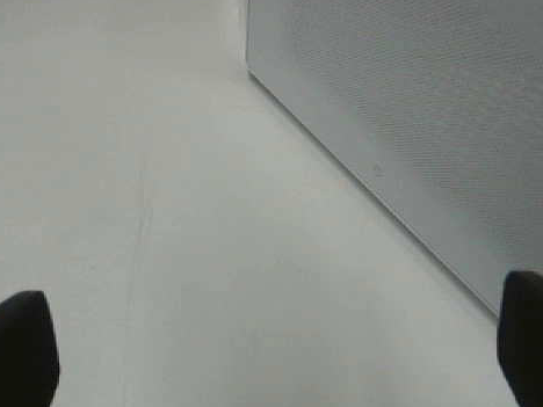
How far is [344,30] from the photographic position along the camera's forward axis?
0.392 m

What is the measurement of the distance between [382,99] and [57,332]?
0.876 ft

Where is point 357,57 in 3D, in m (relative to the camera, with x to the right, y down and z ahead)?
(0.060, -0.101, 0.391)

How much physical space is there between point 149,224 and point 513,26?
11.22 inches

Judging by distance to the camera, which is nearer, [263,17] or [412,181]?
[412,181]

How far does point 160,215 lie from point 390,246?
0.178 meters

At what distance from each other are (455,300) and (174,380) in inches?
7.98

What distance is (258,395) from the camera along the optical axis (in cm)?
36.6

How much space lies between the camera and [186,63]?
0.554m

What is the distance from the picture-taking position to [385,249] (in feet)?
1.431

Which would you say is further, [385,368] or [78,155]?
[78,155]

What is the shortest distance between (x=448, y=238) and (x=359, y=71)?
133 millimetres

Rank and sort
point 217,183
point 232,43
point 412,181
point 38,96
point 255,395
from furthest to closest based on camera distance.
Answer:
point 232,43 → point 38,96 → point 217,183 → point 412,181 → point 255,395

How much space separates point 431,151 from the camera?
37.1cm

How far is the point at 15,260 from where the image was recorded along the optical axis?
1.361 ft

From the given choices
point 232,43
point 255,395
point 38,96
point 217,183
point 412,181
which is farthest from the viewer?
point 232,43

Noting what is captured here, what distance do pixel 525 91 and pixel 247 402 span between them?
243mm

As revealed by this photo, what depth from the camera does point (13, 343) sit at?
0.105 meters

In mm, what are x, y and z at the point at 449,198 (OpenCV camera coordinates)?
(118, -3, 377)

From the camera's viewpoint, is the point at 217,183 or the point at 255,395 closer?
the point at 255,395

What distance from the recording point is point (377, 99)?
0.393 meters

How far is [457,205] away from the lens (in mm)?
373

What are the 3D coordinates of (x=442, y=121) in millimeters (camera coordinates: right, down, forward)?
(105, -51, 349)
